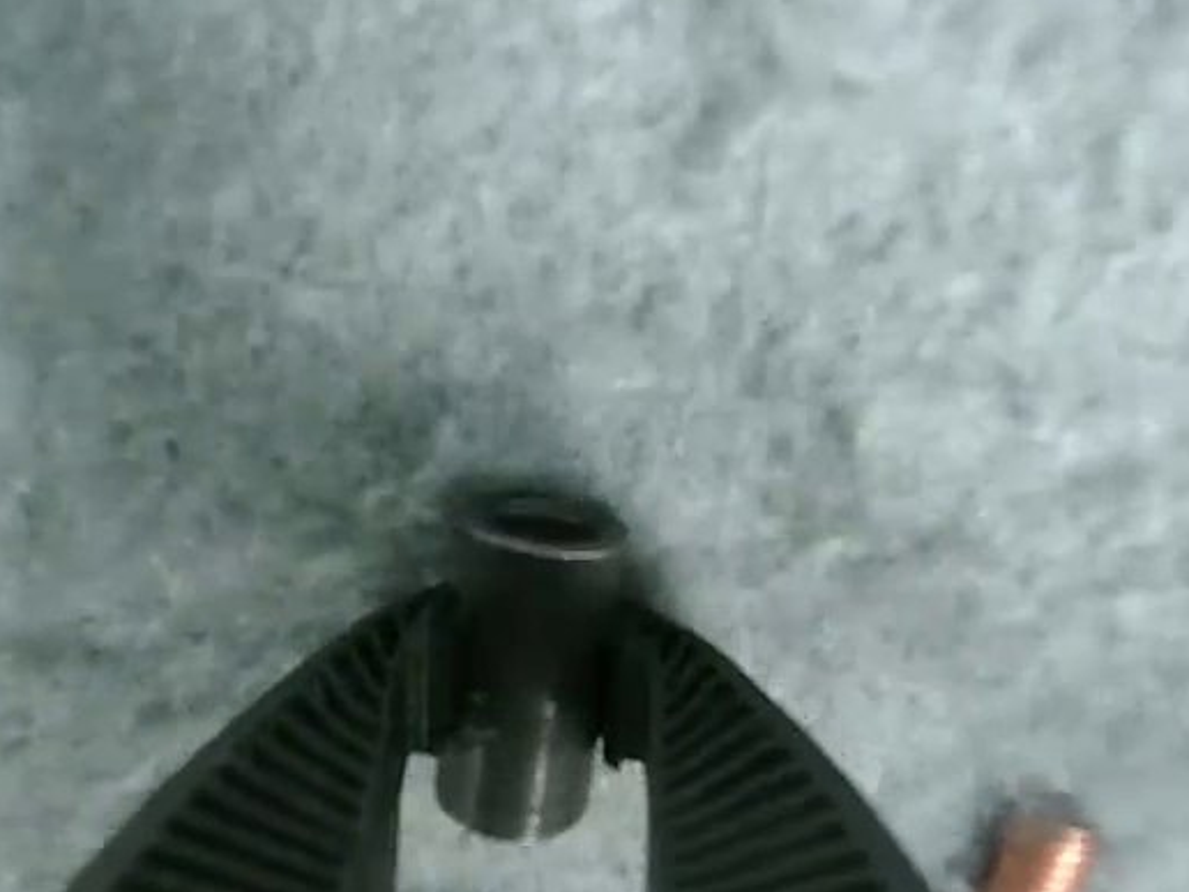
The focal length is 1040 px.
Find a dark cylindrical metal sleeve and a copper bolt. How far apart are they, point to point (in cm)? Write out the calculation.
Dark cylindrical metal sleeve: at (538, 556), depth: about 10.1 cm
Copper bolt: at (1044, 856), depth: about 10.7 cm
Offset in the image plane: about 6.1 cm
Depth offset = 10.7 - 10.1 = 0.6 cm
Straight-line distance = sqrt(offset in the image plane^2 + depth offset^2) = sqrt(6.1^2 + 0.6^2) = 6.1 cm
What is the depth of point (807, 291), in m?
0.100
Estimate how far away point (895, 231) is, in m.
0.097
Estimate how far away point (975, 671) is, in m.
0.107
